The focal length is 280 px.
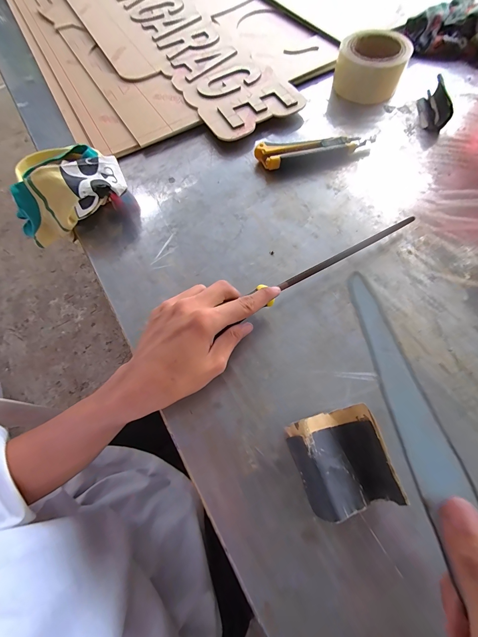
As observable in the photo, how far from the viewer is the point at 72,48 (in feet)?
1.750

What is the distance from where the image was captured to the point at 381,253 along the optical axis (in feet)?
1.071

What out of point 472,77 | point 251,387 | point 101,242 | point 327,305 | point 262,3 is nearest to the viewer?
point 251,387

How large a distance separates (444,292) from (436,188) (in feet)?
0.517

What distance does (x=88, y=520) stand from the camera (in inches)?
12.47

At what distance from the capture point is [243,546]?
224 millimetres

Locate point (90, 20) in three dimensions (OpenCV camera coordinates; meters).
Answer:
(-0.304, -0.612, 0.564)

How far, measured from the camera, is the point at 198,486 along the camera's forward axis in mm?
242

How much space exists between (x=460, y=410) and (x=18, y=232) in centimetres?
187.1

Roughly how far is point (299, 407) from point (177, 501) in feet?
0.964

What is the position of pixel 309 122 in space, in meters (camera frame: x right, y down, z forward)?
(0.109, -0.303, 0.425)

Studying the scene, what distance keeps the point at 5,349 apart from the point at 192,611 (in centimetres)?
122.2

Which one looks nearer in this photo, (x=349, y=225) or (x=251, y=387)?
(x=251, y=387)

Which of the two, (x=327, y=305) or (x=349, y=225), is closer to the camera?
(x=327, y=305)

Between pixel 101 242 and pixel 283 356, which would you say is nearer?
pixel 283 356

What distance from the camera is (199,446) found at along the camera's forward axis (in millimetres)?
255

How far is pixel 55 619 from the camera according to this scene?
0.217 metres

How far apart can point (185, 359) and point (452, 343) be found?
0.264m

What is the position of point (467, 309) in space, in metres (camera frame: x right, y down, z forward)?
(0.242, -0.010, 0.292)

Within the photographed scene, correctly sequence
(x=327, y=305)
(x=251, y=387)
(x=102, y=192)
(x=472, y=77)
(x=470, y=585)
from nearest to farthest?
1. (x=470, y=585)
2. (x=251, y=387)
3. (x=327, y=305)
4. (x=102, y=192)
5. (x=472, y=77)

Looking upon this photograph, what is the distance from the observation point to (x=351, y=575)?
214mm

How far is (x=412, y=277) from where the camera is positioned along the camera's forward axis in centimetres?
31.0

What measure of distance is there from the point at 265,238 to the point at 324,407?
204mm
